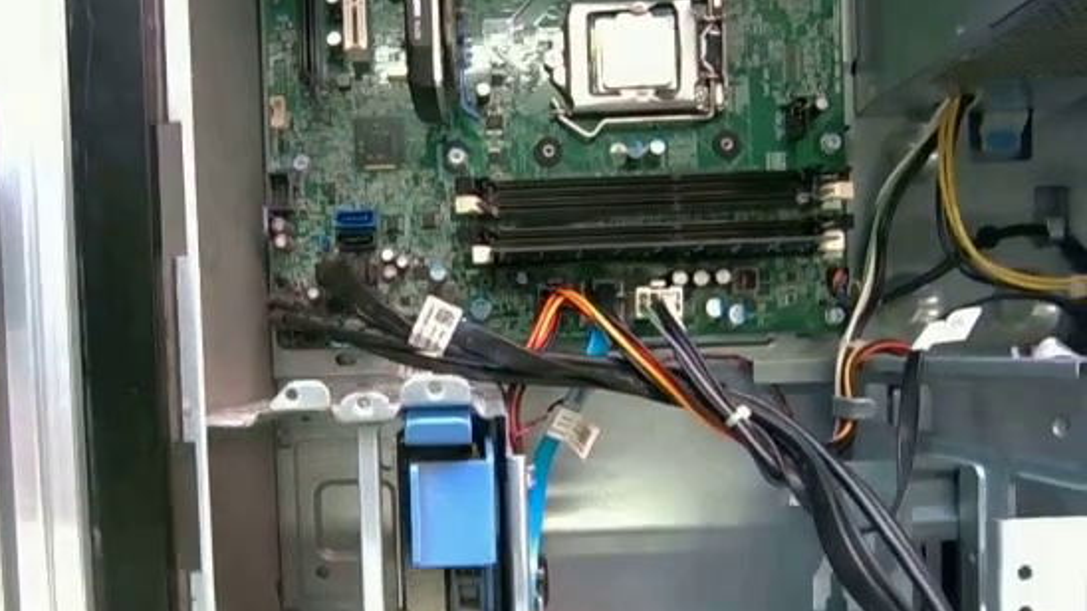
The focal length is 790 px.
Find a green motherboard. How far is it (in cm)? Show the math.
Pixel: (477, 205)
Opposite edges: (268, 121), (845, 121)
Apparent size = 845 - 268 = 577 px
True size ≈ 24.2 cm
Depth = focal length * true size / apparent size = 790 * 24.2 / 577 = 33.1 cm
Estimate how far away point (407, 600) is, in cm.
20.2
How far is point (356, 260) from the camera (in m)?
0.33
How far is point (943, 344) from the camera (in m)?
0.26
